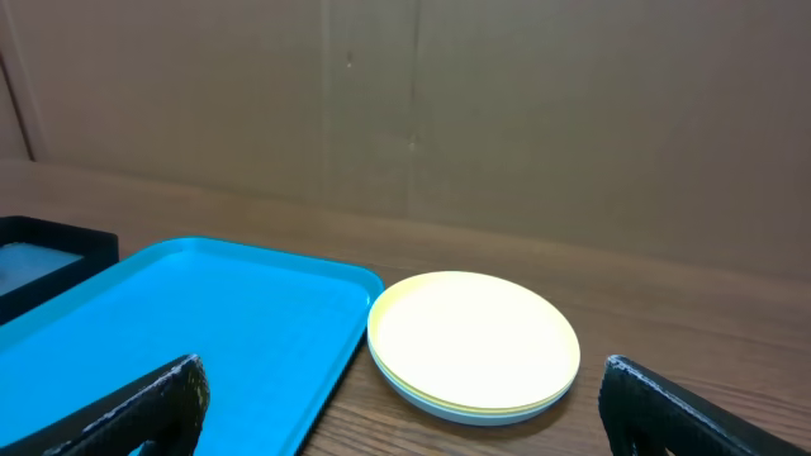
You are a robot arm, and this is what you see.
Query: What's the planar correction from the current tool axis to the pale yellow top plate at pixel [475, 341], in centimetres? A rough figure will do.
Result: It's 7 cm to the right and 18 cm down in the gripper's frame.
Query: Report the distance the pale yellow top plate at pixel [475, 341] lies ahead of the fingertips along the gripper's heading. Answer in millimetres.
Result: Something like 231 mm.
